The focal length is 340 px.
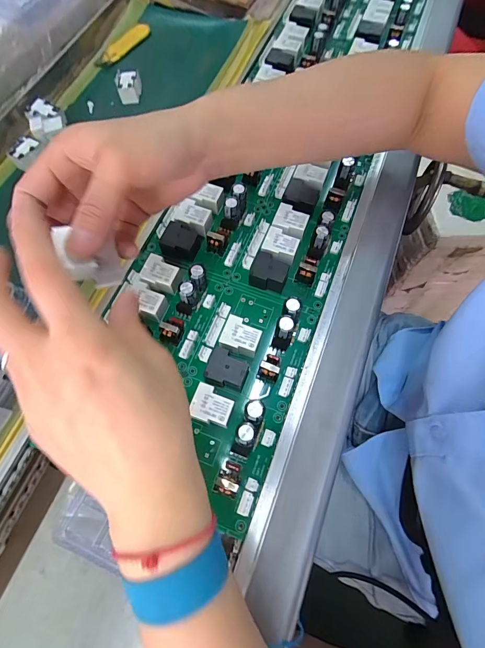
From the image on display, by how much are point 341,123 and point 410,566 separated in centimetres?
43.0

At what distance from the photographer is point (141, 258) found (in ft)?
1.104

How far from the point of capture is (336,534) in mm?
383

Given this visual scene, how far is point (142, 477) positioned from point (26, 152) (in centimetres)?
37.6

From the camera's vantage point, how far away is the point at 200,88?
20.33 inches

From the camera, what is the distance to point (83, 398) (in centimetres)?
15.0

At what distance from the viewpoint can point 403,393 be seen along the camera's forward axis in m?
0.401

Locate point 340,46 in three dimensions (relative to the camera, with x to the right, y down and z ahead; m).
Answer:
(0.132, -0.372, 0.463)

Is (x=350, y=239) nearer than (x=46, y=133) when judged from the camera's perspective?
Yes

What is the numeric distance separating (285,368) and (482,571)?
17.8 centimetres

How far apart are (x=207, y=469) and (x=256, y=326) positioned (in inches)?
4.92

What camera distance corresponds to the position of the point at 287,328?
0.283 m

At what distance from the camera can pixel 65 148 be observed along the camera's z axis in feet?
0.646

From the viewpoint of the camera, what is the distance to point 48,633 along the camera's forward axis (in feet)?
1.015

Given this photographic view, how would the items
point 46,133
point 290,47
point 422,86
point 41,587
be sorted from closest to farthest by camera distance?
point 422,86, point 41,587, point 46,133, point 290,47

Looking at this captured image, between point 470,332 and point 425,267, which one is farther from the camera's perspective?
point 425,267

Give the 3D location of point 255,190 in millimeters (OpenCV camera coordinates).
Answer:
(14, -141, 365)

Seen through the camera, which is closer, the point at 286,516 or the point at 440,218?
the point at 286,516

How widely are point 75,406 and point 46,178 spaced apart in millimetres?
140

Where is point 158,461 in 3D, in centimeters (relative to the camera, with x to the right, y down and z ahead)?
(-3.8, 6.2, 15.6)

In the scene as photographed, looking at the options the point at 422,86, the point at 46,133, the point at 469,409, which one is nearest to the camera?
the point at 469,409

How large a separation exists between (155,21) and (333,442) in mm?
579

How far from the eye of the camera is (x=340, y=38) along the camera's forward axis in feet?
1.530
